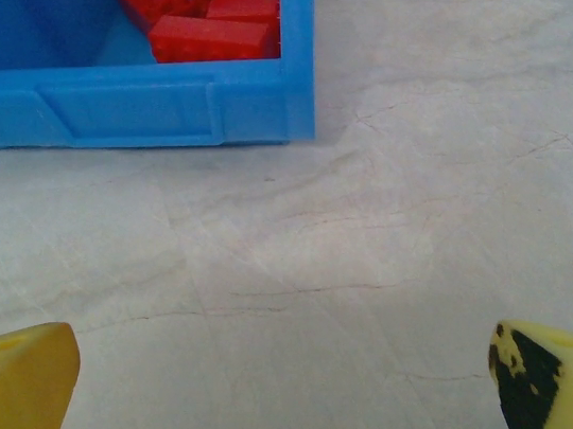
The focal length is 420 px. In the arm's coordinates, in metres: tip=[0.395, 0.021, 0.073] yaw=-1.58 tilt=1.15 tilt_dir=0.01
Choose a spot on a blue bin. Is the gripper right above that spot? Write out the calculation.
Blue bin: at (58, 20)
Spot straight below the gripper: (293, 404)
Gap right in the image ≈ -0.122 m
Gap up in the image ≈ 0.184 m
Image right, in the arm's axes = (cos(yaw), sin(yaw)) = (cos(-1.58), sin(-1.58)) = (-0.009, -1.000)
Image up, in the arm's axes = (-sin(yaw), cos(yaw)) = (1.000, -0.009)
Move = gap right * image right + gap up * image up = -0.122 * (-0.009, -1.000) + 0.184 * (1.000, -0.009) = (0.185, 0.120) m
Target = tip + move = (0.395, 0.021) + (0.185, 0.120) = (0.580, 0.141) m
Distance to move = sqrt(0.185^2 + 0.120^2) = 0.221 m
Lined up (within 0.02 m)? 0.221 >= 0.02, so no
